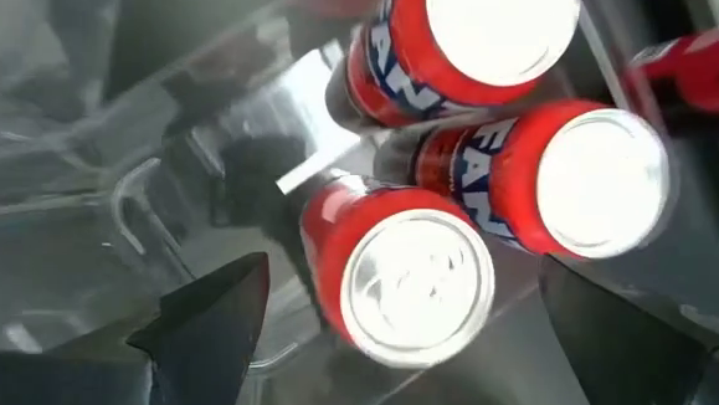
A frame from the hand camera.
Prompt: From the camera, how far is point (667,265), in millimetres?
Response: About 316 millimetres

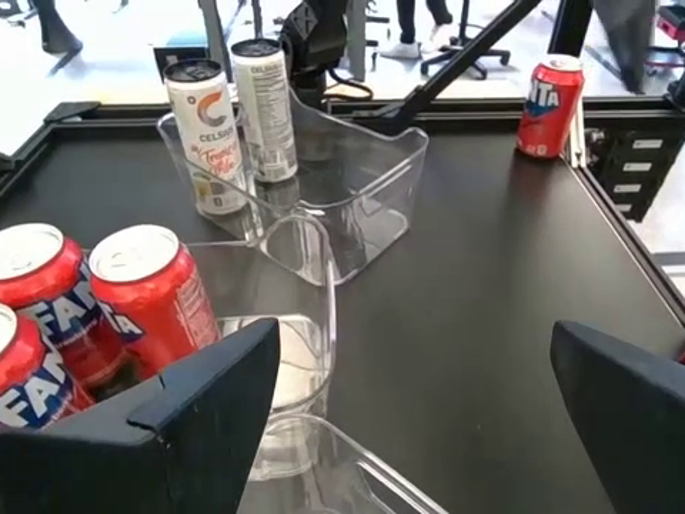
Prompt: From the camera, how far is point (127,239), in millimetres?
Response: About 316 millimetres

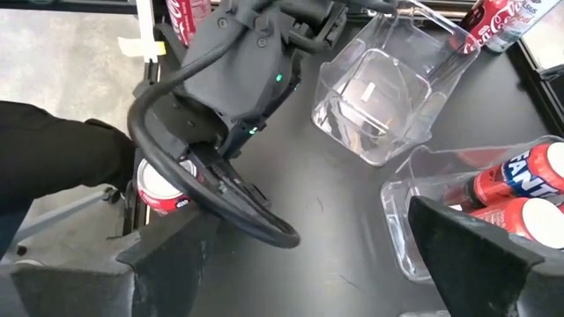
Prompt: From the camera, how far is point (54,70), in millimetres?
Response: About 1404 millimetres

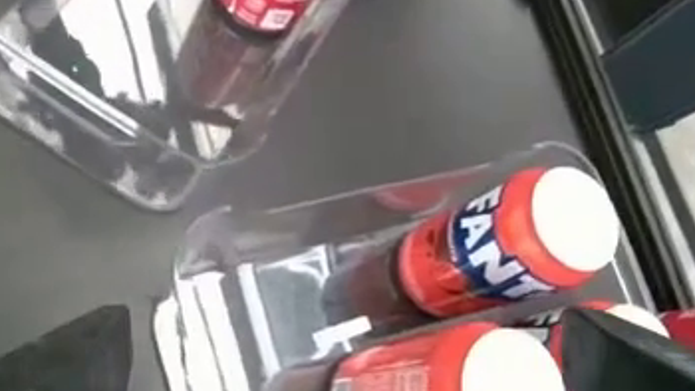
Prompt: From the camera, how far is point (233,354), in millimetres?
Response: About 359 millimetres

